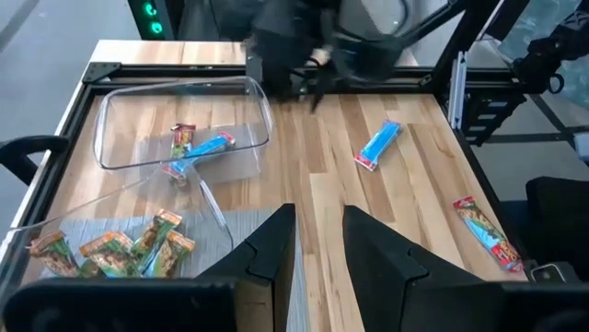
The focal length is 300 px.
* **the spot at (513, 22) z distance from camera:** 2.42 metres
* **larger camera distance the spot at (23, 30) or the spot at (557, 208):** the spot at (23, 30)
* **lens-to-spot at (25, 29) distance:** 2.01 metres
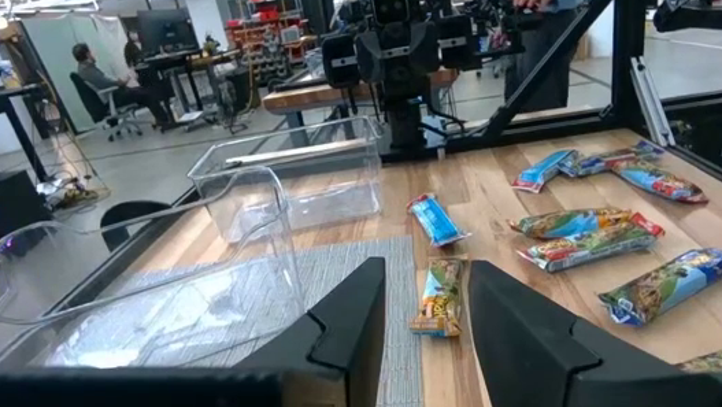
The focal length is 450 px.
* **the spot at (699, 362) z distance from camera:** 0.27 metres
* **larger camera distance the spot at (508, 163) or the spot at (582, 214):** the spot at (508, 163)
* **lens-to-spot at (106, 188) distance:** 3.85 metres
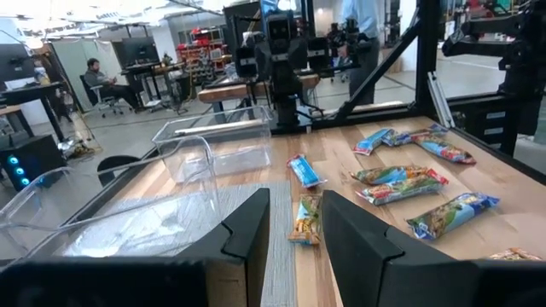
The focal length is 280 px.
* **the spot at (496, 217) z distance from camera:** 0.35 metres
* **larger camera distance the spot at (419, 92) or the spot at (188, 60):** the spot at (188, 60)
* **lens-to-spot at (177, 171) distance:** 0.57 metres
